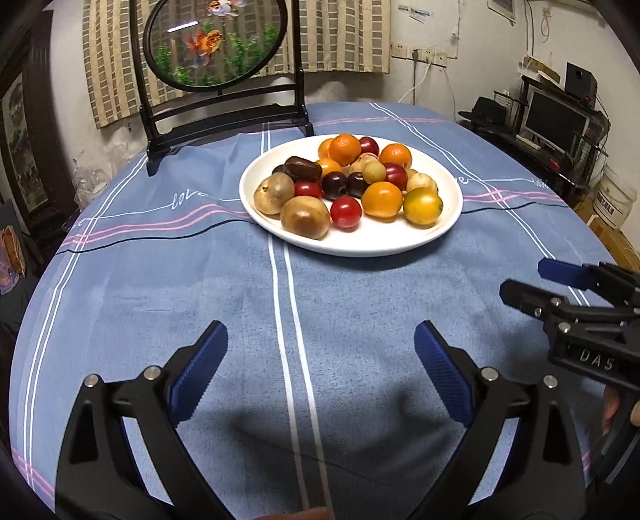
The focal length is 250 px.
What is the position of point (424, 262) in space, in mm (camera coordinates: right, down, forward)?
(94, 8, 208)

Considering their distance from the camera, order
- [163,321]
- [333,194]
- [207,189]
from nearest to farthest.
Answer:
[163,321] < [333,194] < [207,189]

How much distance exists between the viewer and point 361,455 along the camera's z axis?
0.106m

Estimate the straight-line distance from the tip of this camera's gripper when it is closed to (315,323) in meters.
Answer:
0.046

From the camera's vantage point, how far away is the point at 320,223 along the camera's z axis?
0.212m

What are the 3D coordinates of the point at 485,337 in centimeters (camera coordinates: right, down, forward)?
(13.0, 6.6, 15.3)

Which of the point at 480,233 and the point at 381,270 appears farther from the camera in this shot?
the point at 480,233

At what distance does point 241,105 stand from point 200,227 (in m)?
0.996

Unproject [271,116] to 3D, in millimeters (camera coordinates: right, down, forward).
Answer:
(-105, -298, 468)

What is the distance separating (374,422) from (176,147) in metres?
0.640

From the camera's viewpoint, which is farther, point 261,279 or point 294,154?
point 294,154

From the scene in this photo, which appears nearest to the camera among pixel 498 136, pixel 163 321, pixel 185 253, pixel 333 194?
pixel 163 321

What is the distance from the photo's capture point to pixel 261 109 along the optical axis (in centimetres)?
45.4

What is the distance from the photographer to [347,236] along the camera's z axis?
0.233 m

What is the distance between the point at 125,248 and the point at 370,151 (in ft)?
1.128

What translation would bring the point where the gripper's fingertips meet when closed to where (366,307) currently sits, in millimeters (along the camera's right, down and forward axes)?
(36, 6, 53)

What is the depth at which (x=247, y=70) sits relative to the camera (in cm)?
38.5

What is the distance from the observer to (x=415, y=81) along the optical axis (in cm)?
97.2

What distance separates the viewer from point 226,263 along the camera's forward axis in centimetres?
21.7

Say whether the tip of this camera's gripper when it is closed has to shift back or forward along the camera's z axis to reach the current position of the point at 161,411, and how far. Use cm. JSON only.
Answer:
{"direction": "back", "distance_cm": 8.3}

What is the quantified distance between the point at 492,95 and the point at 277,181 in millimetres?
1641

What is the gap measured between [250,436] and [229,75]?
0.563m

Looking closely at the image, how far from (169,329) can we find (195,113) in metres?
1.148

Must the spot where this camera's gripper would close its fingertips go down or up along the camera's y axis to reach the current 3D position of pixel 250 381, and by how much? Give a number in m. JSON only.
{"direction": "down", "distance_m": 0.050}

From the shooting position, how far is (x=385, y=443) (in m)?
0.110

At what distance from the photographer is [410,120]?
49.5cm
